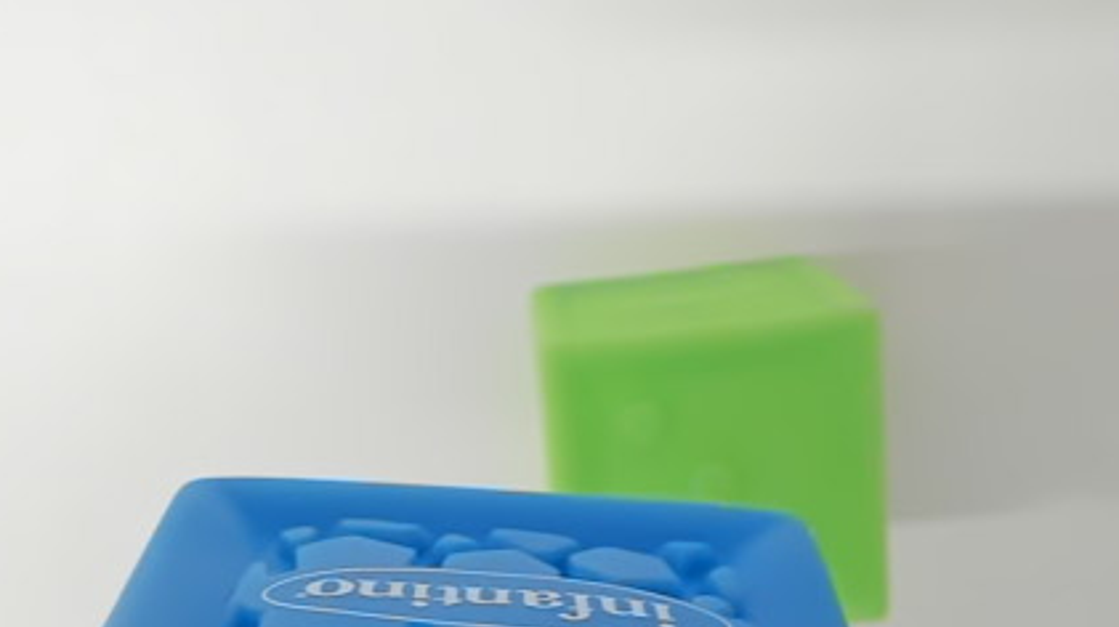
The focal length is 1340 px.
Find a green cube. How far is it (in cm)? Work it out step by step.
Pixel: (721, 383)
Edge pixels: (551, 449), (881, 436)
Size in the image = √((881 - 551)² + (449 - 436)²) = 330 px
True size ≈ 5.1 cm
Distance = focal length × true size / size in the image = 1340 × 5.1 / 330 = 20.7 cm
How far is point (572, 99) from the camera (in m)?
0.247
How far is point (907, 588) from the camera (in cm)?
27.4
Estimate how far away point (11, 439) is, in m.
0.267
